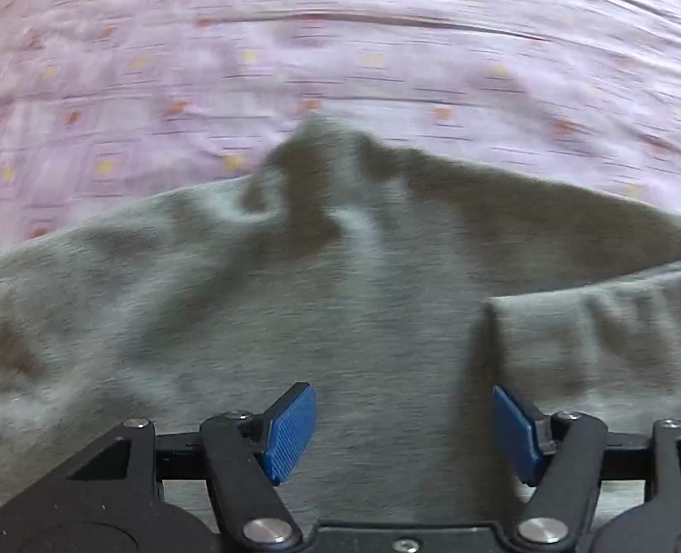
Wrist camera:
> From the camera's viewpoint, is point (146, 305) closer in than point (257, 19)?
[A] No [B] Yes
[B] Yes
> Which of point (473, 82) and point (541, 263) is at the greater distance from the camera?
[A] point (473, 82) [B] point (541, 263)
[A] point (473, 82)
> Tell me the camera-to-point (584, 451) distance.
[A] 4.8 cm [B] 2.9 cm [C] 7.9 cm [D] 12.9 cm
[C] 7.9 cm
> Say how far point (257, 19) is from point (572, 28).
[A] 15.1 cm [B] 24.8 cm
[B] 24.8 cm
